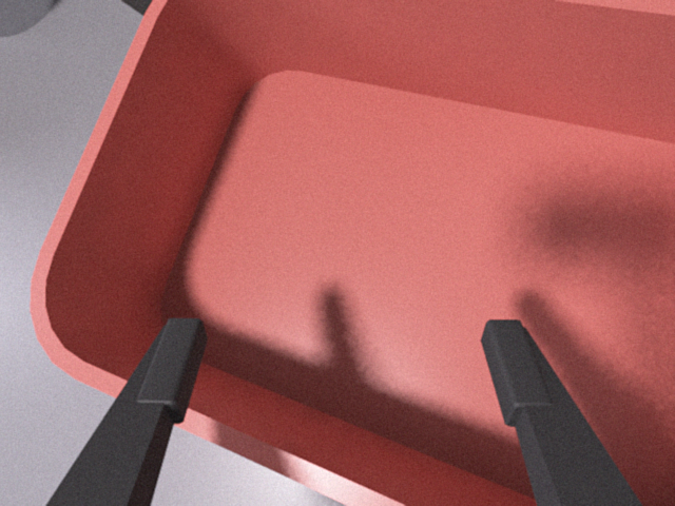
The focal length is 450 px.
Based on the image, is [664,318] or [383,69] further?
[383,69]

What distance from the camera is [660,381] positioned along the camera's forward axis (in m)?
0.139

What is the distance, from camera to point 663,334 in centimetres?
14.1

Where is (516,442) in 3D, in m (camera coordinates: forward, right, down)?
(0.144, 0.057, 0.060)

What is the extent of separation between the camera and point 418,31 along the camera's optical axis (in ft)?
0.463

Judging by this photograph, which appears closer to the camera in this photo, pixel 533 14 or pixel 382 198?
pixel 533 14

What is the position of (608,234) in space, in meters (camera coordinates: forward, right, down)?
(0.151, 0.090, -0.006)

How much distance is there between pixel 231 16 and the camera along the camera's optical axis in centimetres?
15.9

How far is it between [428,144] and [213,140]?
3.39 inches

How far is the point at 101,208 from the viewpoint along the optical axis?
0.140 meters

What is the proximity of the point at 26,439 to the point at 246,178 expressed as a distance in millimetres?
138

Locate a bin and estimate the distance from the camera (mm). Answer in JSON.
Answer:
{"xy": [383, 233], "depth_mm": 167}

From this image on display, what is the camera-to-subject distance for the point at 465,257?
0.159 metres

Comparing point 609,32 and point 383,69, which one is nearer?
point 609,32

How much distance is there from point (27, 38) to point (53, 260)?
0.171 metres

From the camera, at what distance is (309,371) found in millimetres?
162

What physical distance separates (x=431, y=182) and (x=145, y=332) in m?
0.118

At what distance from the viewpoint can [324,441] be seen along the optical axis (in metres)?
0.123
